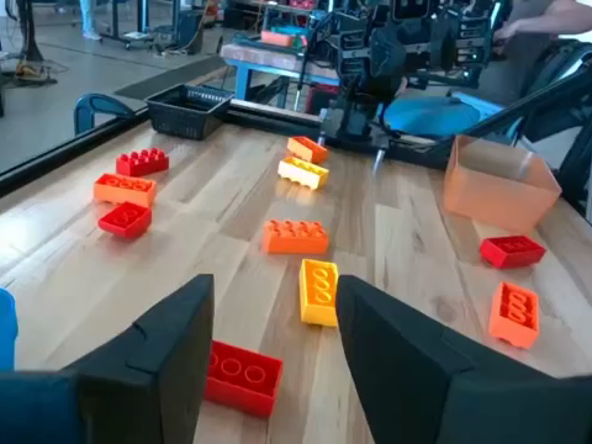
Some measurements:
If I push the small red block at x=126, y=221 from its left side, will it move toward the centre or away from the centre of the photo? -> toward the centre
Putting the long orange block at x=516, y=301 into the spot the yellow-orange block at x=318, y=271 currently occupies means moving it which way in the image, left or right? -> left
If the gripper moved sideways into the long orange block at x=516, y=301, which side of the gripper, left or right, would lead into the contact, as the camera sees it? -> right
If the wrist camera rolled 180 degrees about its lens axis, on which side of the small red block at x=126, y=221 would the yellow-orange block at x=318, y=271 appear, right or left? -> left
